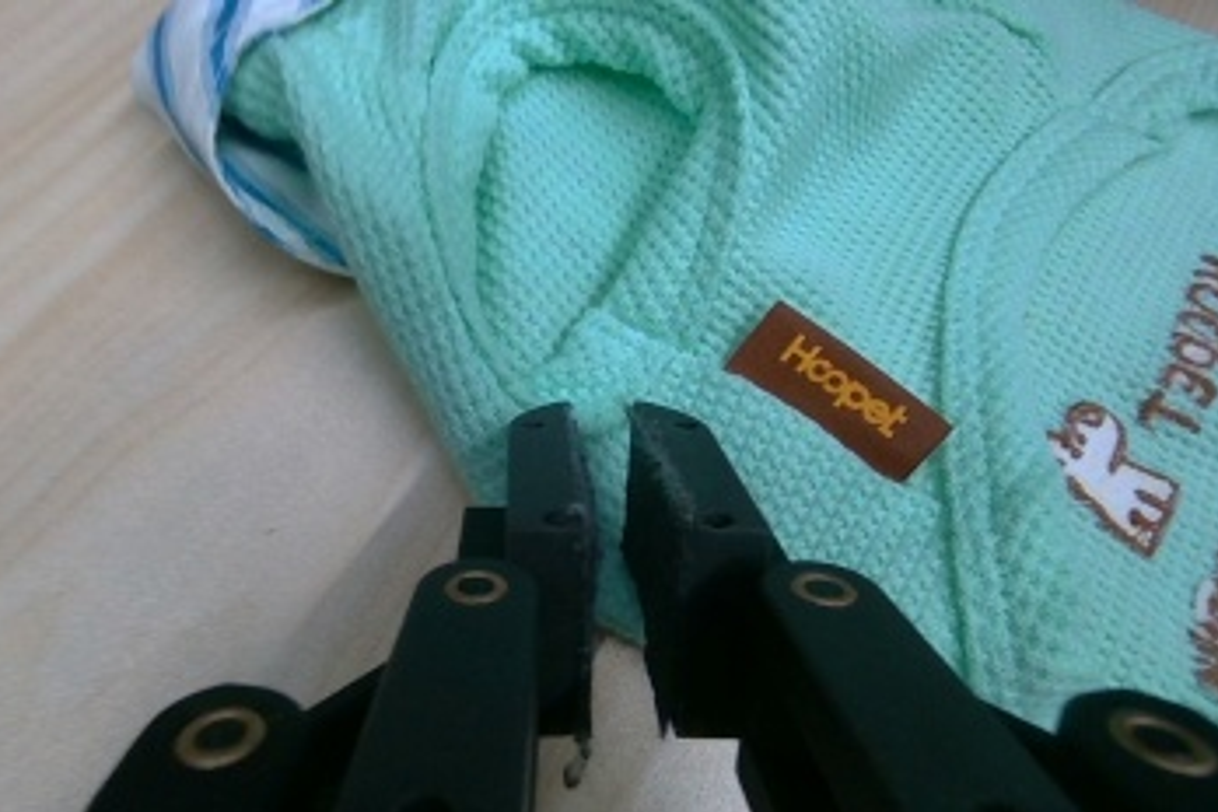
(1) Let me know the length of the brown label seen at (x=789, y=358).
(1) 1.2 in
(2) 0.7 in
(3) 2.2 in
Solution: 1
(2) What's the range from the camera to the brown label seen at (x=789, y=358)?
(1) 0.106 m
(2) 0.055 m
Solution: 1
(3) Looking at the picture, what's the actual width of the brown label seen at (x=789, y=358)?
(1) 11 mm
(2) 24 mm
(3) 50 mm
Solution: 1
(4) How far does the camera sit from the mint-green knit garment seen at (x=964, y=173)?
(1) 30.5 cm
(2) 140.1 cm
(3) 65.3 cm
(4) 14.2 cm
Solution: 4
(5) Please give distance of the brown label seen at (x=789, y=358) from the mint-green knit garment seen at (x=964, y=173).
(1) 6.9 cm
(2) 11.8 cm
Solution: 1
